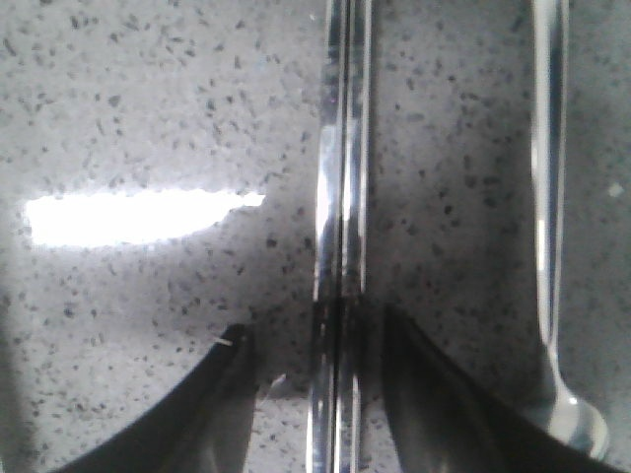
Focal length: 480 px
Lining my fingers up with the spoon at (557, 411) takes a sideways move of six centimetres right.
